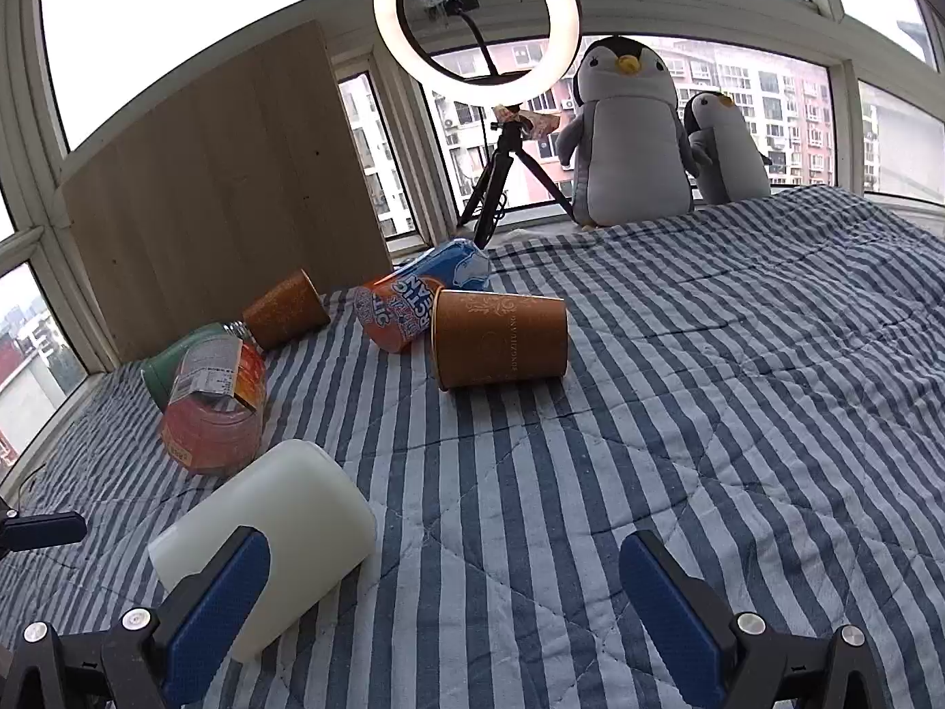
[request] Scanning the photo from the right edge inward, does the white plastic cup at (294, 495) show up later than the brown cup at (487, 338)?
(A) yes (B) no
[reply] (A) yes
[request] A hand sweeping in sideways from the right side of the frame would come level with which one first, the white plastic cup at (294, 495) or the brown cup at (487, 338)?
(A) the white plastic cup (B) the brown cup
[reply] (B) the brown cup
